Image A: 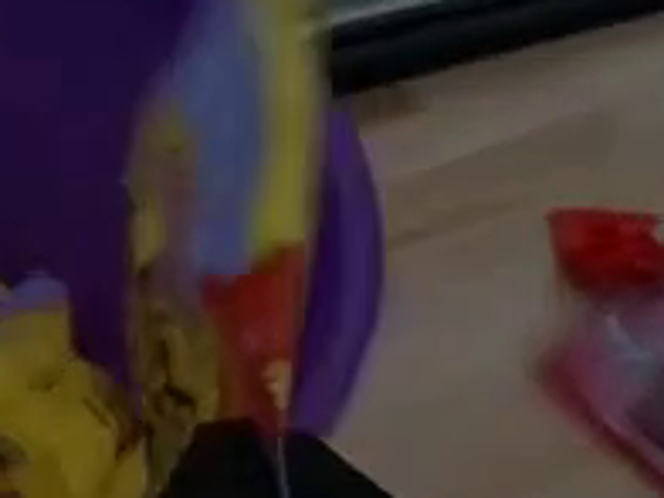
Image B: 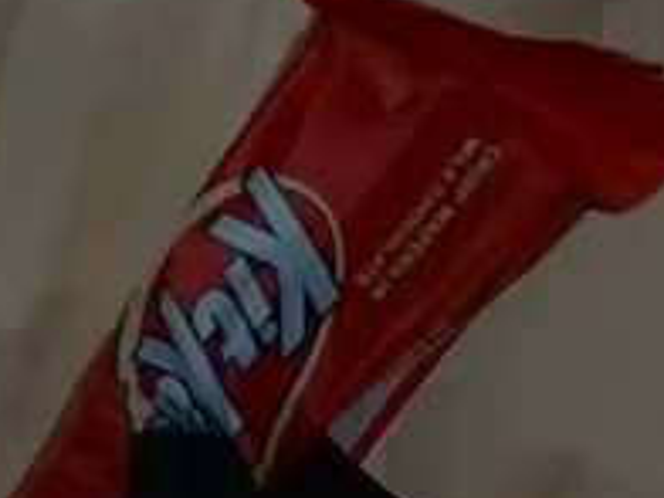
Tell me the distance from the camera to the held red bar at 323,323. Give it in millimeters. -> 103 mm.
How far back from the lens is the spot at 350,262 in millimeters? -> 103 mm.
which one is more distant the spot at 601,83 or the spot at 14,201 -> The spot at 14,201.
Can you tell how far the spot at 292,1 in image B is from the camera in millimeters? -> 270 mm.
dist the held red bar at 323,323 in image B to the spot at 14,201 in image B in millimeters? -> 175 mm.
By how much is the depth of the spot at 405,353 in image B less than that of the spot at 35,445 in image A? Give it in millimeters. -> 140 mm.
